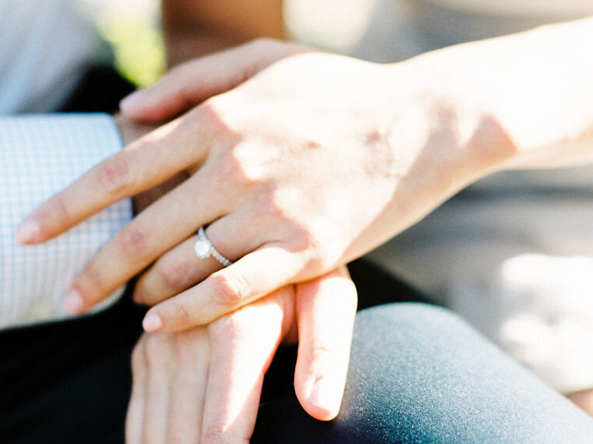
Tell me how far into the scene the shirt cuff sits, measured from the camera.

22.0 inches

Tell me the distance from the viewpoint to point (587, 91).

22.7 inches

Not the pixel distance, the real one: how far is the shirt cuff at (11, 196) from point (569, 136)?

8.8 inches

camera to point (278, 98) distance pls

22.0 inches

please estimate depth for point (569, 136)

22.7 inches

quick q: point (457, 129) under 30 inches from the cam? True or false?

True

